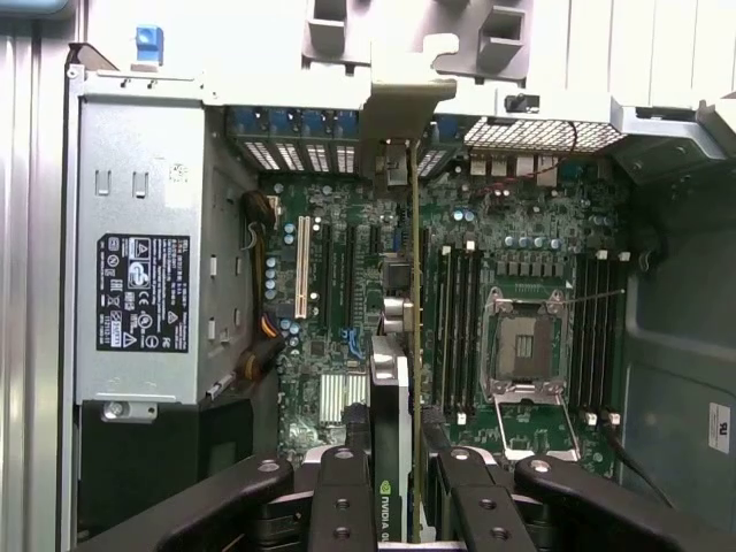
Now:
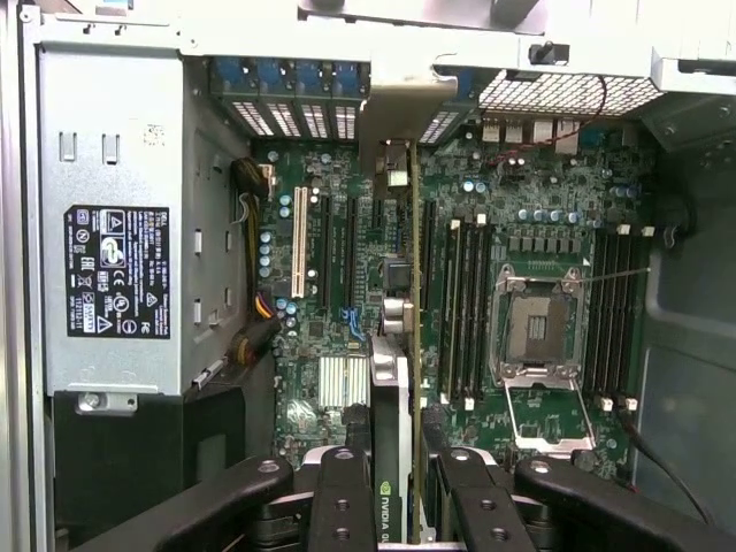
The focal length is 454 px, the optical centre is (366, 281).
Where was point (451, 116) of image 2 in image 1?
[440, 153]
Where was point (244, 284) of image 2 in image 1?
[251, 306]
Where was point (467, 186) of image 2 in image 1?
[457, 216]
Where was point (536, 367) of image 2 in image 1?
[524, 384]
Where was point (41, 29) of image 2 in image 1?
[85, 84]
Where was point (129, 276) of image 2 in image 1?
[153, 296]
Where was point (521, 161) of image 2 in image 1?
[506, 193]
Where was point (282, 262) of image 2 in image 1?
[286, 285]
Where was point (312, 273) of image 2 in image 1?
[314, 295]
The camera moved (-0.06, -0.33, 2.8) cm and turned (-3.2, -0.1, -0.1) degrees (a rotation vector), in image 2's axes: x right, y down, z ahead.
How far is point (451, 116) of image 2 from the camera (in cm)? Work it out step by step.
Match in image 1: (440, 153)
Lens distortion: small
Corrected for the turn = (440, 153) rotated by (3.2, 0.1, 0.1) degrees = (442, 125)
Disparity in x = 442 - 451 = -9 px, too small to triangulate
Depth by eye ≈ 28.0 cm
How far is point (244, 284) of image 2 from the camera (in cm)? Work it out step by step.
Match in image 1: (251, 306)
Lens distortion: small
Corrected for the turn = (251, 306) rotated by (3.2, 0.1, 0.1) degrees = (252, 280)
Disparity in x = 252 - 244 = 8 px, too small to triangulate
Depth by eye ≈ 35.8 cm
